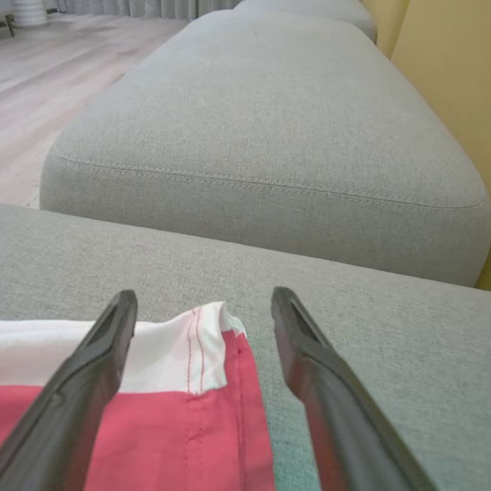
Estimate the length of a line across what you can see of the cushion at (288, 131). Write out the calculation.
True size ≈ 50.0 cm
Edges: (99, 98), (473, 165)
Apparent size = √((473 − 99)² + (165 − 98)²) = 380 px
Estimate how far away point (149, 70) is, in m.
0.569
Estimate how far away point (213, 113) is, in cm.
43.2
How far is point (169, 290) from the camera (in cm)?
19.4
